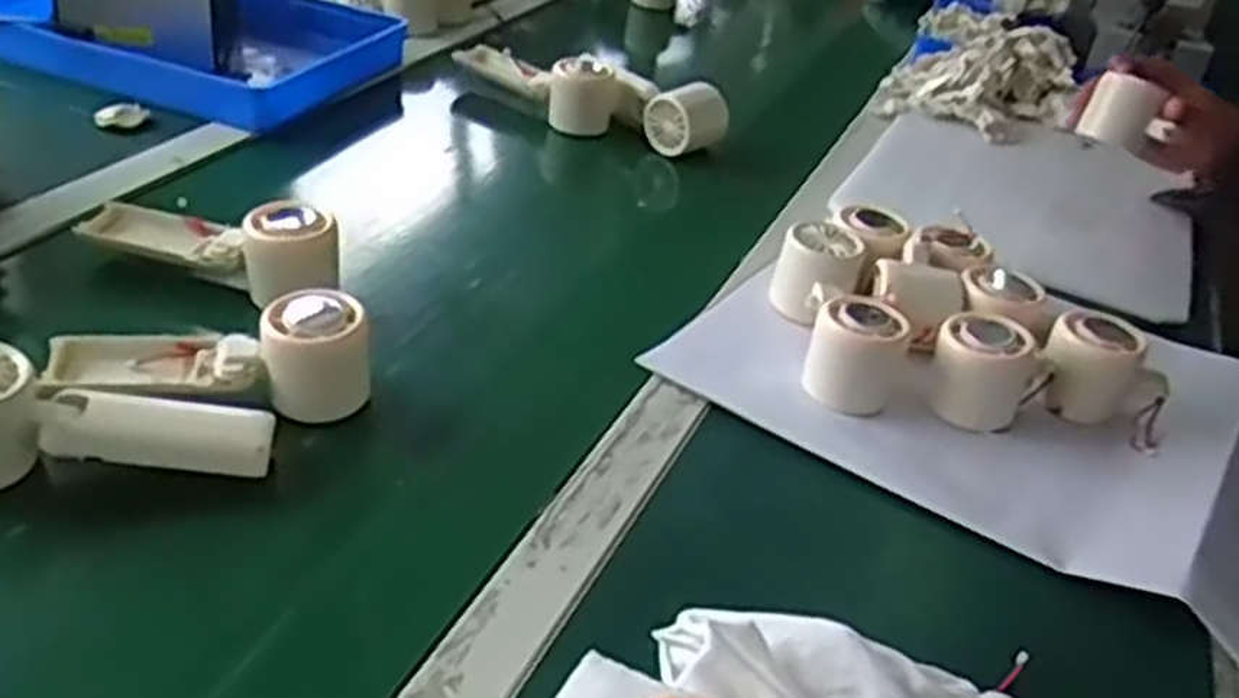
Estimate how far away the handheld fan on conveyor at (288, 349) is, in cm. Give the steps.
Edges: (48, 357), (369, 355)
True size ≈ 17.2 cm
Size in pixels = √((369 − 48)² + (357 − 355)²) = 321 px
Focal length ≈ 1090 px
Depth = focal length × true size / size in pixels = 1090 × 17.2 / 321 = 58.4 cm
